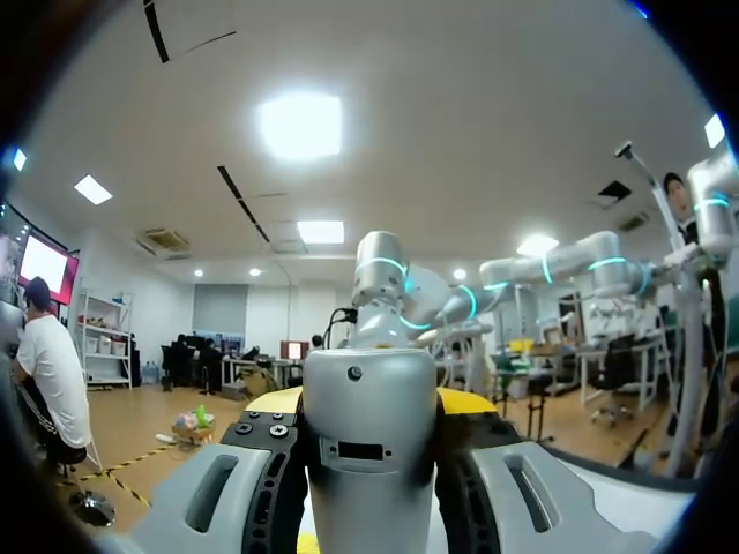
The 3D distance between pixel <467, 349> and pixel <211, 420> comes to 2.71 m.
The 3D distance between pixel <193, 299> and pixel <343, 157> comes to 5.03 m.
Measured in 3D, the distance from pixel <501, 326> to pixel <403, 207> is 2.99 m.
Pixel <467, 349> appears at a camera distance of 2.17 m.
